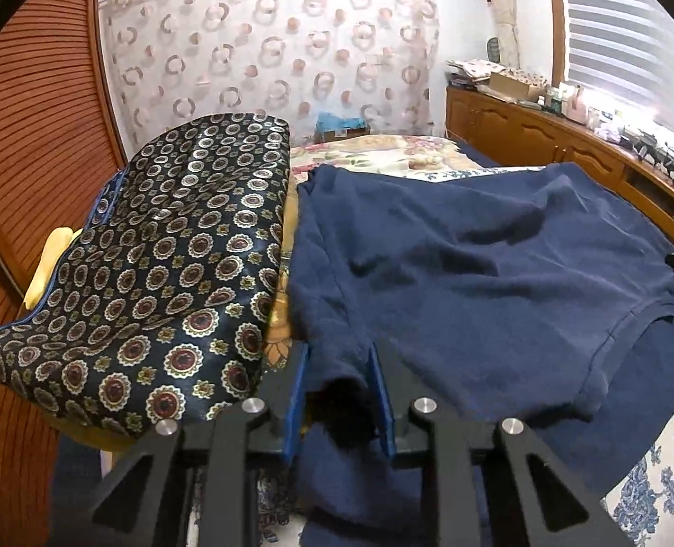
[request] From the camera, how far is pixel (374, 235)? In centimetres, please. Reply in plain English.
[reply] 20.8 centimeters from the camera.
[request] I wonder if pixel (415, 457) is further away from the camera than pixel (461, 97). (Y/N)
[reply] N
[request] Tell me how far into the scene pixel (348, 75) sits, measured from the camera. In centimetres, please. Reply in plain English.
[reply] Looks like 166.7 centimeters.
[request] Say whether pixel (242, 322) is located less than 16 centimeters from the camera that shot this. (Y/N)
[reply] Y
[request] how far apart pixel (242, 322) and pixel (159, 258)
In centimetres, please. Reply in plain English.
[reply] 7.6 centimeters or so.
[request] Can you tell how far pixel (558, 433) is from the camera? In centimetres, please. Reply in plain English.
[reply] The depth is 10.1 centimeters.
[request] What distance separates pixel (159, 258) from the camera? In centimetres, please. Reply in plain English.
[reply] That's 14.7 centimeters.
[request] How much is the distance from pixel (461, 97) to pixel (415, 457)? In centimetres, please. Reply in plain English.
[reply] About 233.9 centimeters.
